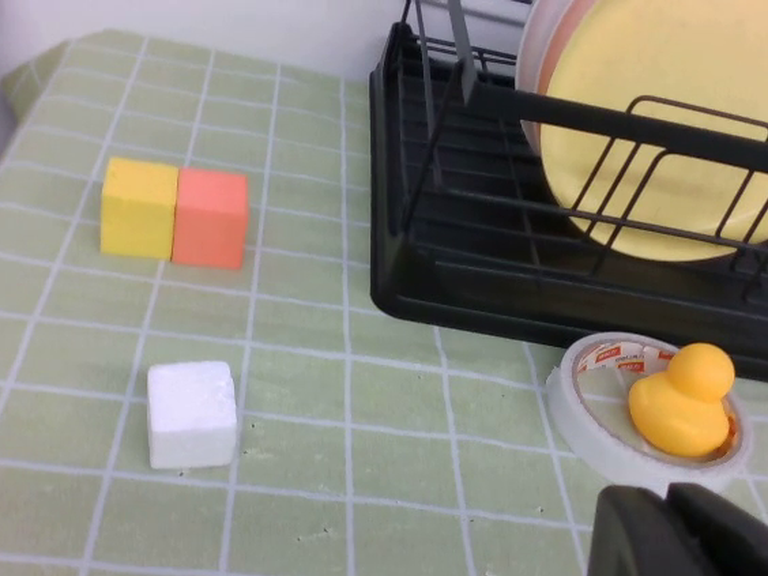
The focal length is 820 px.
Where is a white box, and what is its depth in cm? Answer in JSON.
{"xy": [194, 407], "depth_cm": 32.6}
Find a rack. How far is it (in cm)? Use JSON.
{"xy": [477, 251], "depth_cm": 44.6}
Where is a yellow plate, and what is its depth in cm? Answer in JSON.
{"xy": [704, 53], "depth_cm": 44.8}
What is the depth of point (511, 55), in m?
0.66
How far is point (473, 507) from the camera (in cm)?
35.3
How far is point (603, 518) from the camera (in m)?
0.11
